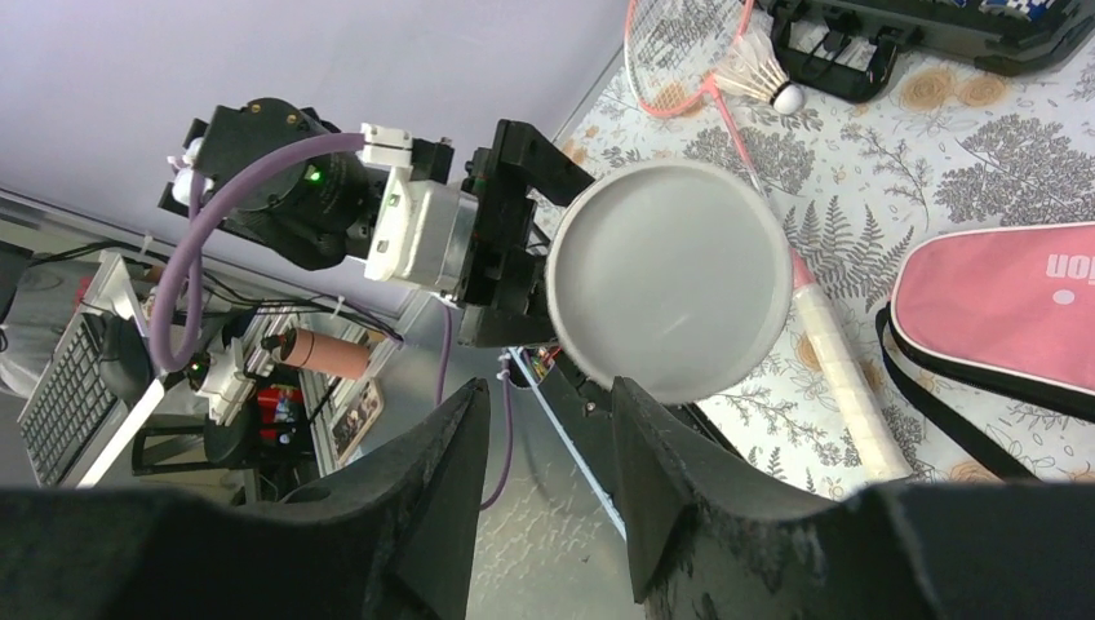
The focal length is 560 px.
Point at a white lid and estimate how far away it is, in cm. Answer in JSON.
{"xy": [670, 252], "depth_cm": 14.6}
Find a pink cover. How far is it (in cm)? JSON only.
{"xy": [993, 291], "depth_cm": 38.2}
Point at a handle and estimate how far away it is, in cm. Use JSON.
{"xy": [872, 438], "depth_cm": 40.0}
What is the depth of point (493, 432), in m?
0.708
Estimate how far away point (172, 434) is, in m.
1.907
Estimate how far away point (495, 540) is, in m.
0.652
